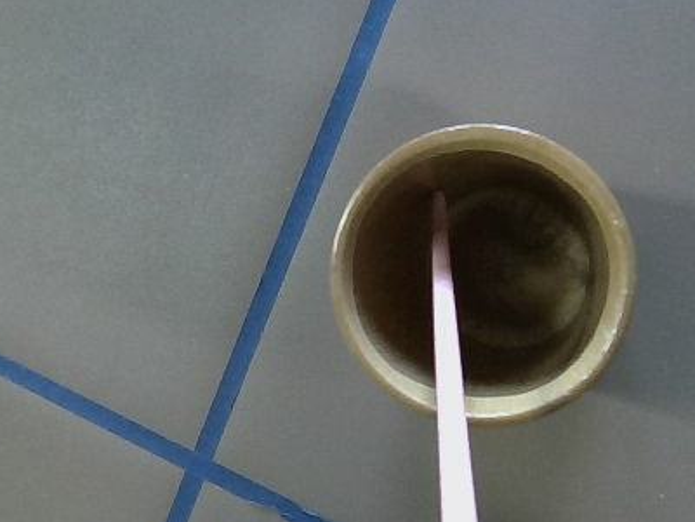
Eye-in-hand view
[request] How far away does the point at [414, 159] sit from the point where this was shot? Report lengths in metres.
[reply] 0.228 m.
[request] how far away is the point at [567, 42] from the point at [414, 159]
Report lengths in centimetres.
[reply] 14.4 cm.
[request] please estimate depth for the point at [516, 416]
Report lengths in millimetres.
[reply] 217 mm.
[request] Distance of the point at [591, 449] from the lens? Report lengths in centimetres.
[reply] 33.6 cm.
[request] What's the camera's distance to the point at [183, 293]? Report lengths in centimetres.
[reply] 37.9 cm.
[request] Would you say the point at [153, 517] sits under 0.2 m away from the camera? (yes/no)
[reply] No.
